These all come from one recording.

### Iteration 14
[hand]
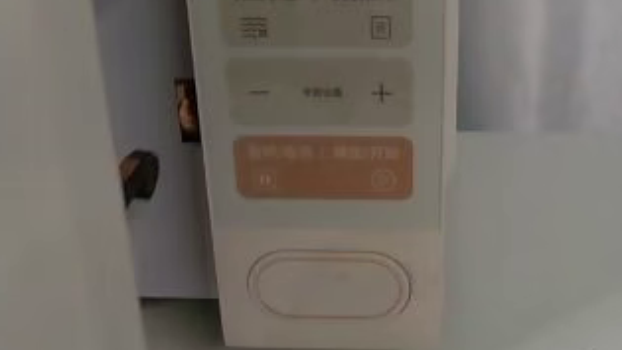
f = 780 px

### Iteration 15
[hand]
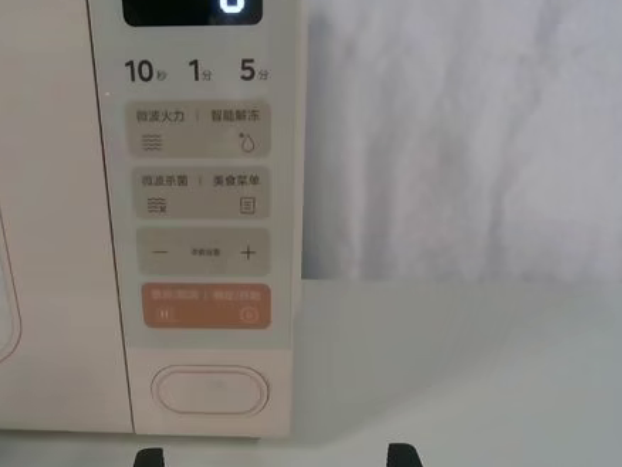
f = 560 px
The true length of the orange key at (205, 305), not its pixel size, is 59 mm.
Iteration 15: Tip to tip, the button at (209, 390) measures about 58 mm.

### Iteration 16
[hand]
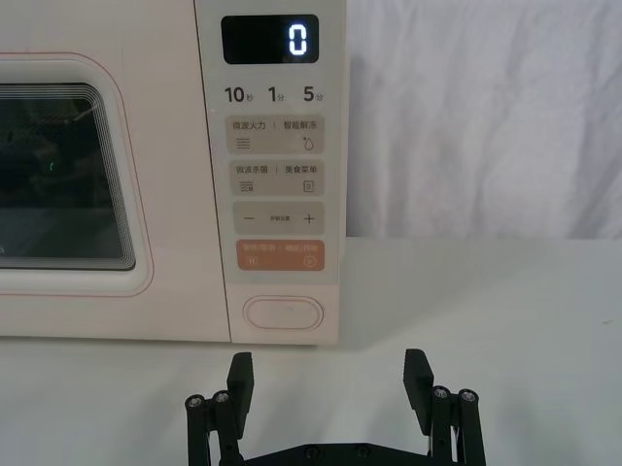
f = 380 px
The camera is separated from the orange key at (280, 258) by 258 mm.
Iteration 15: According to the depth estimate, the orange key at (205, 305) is 257 mm from the camera.
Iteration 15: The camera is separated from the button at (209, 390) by 276 mm.
